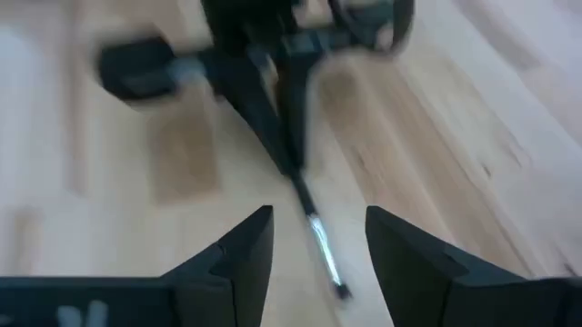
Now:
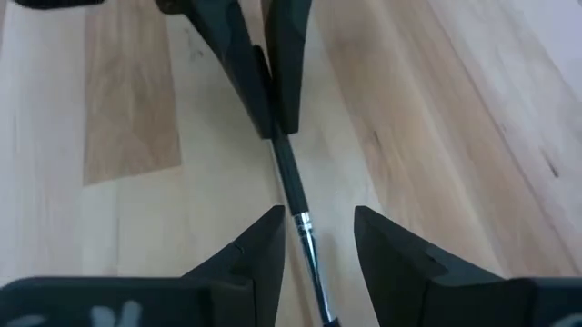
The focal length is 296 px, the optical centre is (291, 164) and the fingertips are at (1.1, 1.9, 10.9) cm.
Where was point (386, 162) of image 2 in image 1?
[370, 178]
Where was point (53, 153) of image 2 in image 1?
[127, 186]
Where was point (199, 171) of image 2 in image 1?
[237, 195]
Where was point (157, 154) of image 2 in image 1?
[203, 184]
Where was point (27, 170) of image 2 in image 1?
[111, 199]
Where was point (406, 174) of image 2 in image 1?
[384, 186]
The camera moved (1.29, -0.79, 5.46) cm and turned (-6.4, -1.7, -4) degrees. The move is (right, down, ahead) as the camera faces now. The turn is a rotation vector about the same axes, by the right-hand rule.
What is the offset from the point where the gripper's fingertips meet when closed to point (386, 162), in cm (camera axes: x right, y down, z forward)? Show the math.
Match in image 1: (370, 178)
Lens distortion: small
Without the rotation = (370, 178) rotated by (6.4, 1.7, 4) degrees = (379, 151)
Shift in y = 151 - 162 = -11 px
Pixels from centre = 151 - 164 = -13 px
Depth = (focal length * move down - pixels from centre * move ahead) / shift = (296 * (-0.79) - (-13) * 5.46) / (-11) = (-233.84 - (-70.98)) / (-11) = -162.86 / (-11) = 14.8 cm
Right of the camera = (x - centre x) * depth / focal length = (386 - 291) * 14.8 / 296 = 4.8 cm
Down from the camera = (y - centre y) * depth / focal length = (162 - 164) * 14.8 / 296 = -0.1 cm
Offset = (right, down, depth) - fingertips = (4.8, -0.1, 14.8) - (1.1, 1.9, 10.9) = (3.7, -2.0, 3.9) cm
Is that point where the fingertips would close? no
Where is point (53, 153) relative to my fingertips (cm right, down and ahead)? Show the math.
Match in image 1: (127, 186)
Lens distortion: small
Without the rotation = (127, 186) rotated by (6.4, 1.7, 4) degrees = (138, 142)
Shift in x = 138 - 53 = 85 px
Pixels from centre = 138 - 291 = -153 px
Depth = (focal length * move right - pixels from centre * move ahead) / shift = (296 * 1.29 - (-153) * 5.46) / 85 = (381.84 - (-835.38)) / 85 = 1217.22 / 85 = 14.3 cm
Right of the camera ≈ -11.7 cm
Down from the camera ≈ -0.5 cm
Offset = (right, down, depth) - fingertips = (-11.7, -0.5, 14.3) - (1.1, 1.9, 10.9) = (-12.8, -2.4, 3.4) cm
Is that point where the fingertips would close? no
